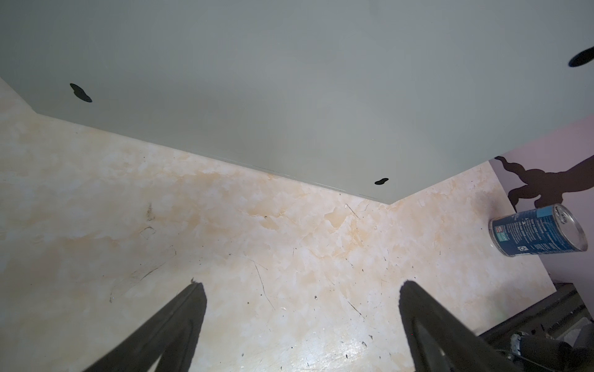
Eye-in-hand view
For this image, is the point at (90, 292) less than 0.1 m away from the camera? nope
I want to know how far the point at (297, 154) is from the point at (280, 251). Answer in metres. About 0.129 m, straight-line.
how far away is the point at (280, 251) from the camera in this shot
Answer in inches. Looks like 11.5 in.
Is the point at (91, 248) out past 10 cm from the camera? yep
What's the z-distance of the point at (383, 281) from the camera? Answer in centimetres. Somewhere near 33.3 cm.
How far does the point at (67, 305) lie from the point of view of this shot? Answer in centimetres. Around 20.2 cm.
